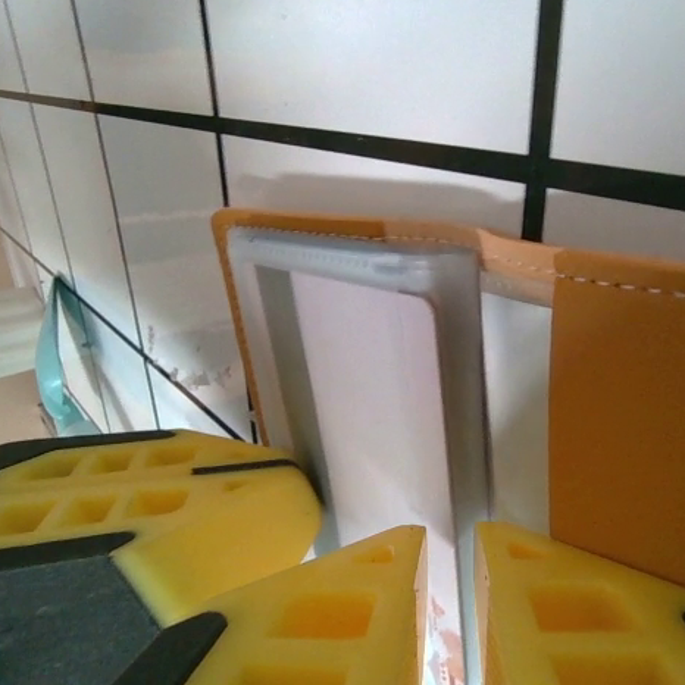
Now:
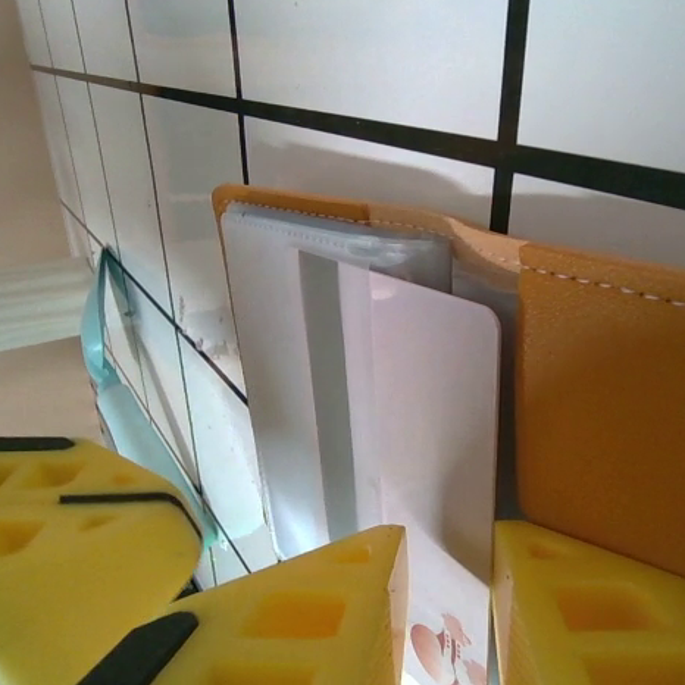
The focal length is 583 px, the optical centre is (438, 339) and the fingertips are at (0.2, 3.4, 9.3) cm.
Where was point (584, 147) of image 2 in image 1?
[622, 159]
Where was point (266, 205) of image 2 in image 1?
[271, 227]
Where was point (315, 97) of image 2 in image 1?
[308, 114]
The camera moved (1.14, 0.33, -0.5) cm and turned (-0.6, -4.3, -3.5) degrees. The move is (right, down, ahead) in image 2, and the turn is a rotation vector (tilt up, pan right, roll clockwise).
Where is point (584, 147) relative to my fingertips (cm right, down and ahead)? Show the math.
In image 1: (622, 159)
Lens distortion: small
Corrected for the turn = (622, 159) rotated by (0.6, 4.3, 3.5) degrees = (683, 160)
Disparity in x = 683 − 584 = 99 px
Pixels from centre = 683 − 438 = 245 px
Depth = (focal length × move right − pixels from centre × move ahead) / disparity = (583 × 1.14 − 245 × (-0.5)) / 99 = (664.62 − (-122.5)) / 99 = 787.12 / 99 = 8.0 cm
Right of the camera = (x − centre x) × depth / focal length = (584 − 438) × 8.0 / 583 = 2.0 cm
Down from the camera = (y − centre y) × depth / focal length = (147 − 339) × 8.0 / 583 = -2.6 cm
Offset = (right, down, depth) − fingertips = (2.0, -2.6, 8.0) − (0.2, 3.4, 9.3) = (1.8, -6.0, -1.3) cm
Would closing now pinch that exact spot? no
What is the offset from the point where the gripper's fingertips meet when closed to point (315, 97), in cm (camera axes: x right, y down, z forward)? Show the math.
In image 1: (308, 114)
Lens distortion: small
Corrected for the turn = (308, 114) rotated by (0.6, 4.3, 3.5) degrees = (367, 104)
Disparity in x = 367 − 315 = 52 px
Pixels from centre = 367 − 438 = -71 px
Depth = (focal length × move right − pixels from centre × move ahead) / disparity = (583 × 1.14 − (-71) × (-0.5)) / 52 = (664.62 − 35.5) / 52 = 629.12 / 52 = 12.1 cm
Right of the camera = (x − centre x) × depth / focal length = (315 − 438) × 12.1 / 583 = -2.6 cm
Down from the camera = (y − centre y) × depth / focal length = (97 − 339) × 12.1 / 583 = -5.0 cm
Offset = (right, down, depth) − fingertips = (-2.6, -5.0, 12.1) − (0.2, 3.4, 9.3) = (-2.8, -8.4, 2.8) cm
Would closing now pinch that exact spot? no
